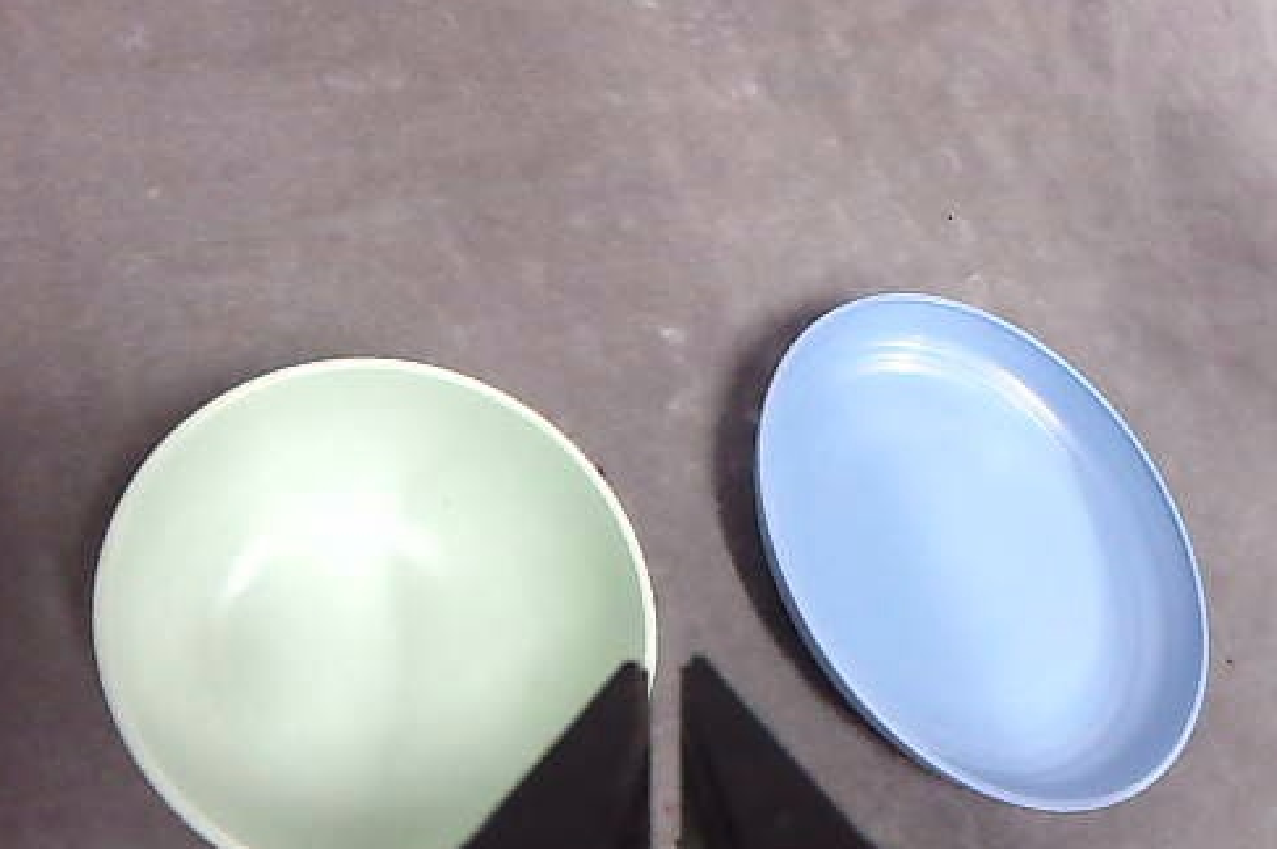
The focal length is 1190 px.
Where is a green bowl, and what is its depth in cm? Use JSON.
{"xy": [371, 580], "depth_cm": 34.3}
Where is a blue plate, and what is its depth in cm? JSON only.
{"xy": [982, 559], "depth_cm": 45.5}
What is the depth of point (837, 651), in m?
0.40
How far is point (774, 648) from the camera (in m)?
0.40
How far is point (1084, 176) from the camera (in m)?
0.62
